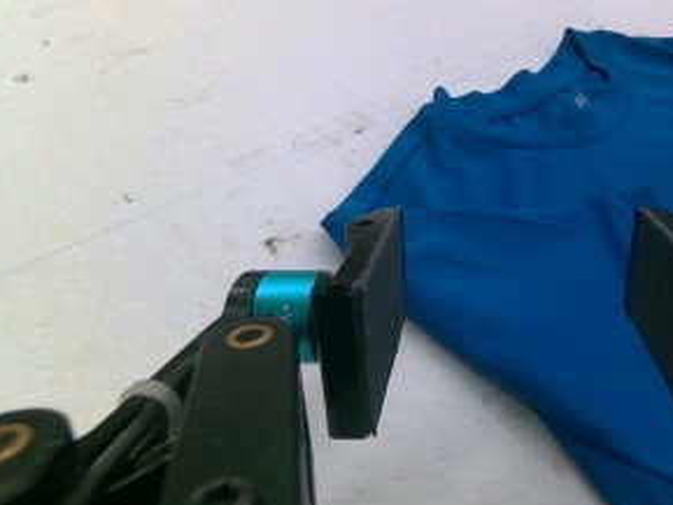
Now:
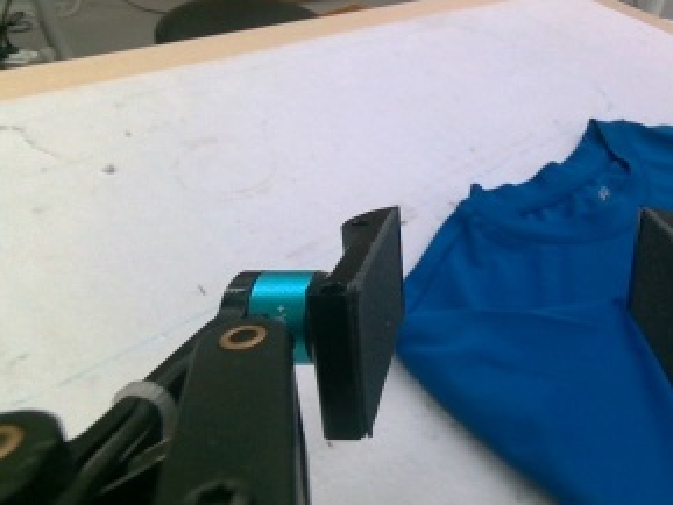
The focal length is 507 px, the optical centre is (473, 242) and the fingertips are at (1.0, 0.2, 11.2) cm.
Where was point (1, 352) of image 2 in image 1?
out of view
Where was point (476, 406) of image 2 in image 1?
[437, 305]
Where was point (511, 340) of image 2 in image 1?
[477, 241]
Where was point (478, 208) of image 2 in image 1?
[442, 112]
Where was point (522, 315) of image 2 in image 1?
[491, 216]
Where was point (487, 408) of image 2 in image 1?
[451, 308]
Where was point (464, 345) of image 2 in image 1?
[426, 244]
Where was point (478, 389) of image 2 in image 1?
[440, 289]
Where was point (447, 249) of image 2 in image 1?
[407, 153]
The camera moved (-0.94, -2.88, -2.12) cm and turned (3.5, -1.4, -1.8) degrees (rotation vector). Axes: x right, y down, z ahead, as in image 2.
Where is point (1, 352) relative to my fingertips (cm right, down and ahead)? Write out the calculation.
Match in image 1: out of view, so can't triangulate
Depth by eye ≈ 17.8 cm
Right of the camera = (x − centre x) × depth / focal length = (1 − 473) × 17.8 / 507 = -16.6 cm
Down from the camera = (y − centre y) × depth / focal length = (352 − 242) × 17.8 / 507 = 3.9 cm
Offset = (right, down, depth) − fingertips = (-16.6, 3.9, 17.8) − (1.0, 0.2, 11.2) = (-17.6, 3.7, 6.6) cm
Between the fingers? no
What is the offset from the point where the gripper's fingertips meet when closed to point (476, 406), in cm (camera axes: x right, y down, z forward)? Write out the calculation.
Match in image 1: (437, 305)
Lens distortion: small
Corrected for the turn = (437, 305) rotated by (-3.5, 1.4, 1.8) degrees = (447, 336)
Shift in y = 336 − 406 = -70 px
Pixels from centre = 336 − 242 = 94 px
Depth = (focal length × move down − pixels from centre × move ahead) / shift = (507 × (-2.88) − 94 × (-2.12)) / (-70) = (-1460.16 − (-199.28)) / (-70) = -1260.88 / (-70) = 18.0 cm
Right of the camera = (x − centre x) × depth / focal length = (476 − 473) × 18.0 / 507 = 0.1 cm
Down from the camera = (y − centre y) × depth / focal length = (406 − 242) × 18.0 / 507 = 5.8 cm
Offset = (right, down, depth) − fingertips = (0.1, 5.8, 18.0) − (1.0, 0.2, 11.2) = (-0.9, 5.6, 6.8) cm
Between the fingers? no
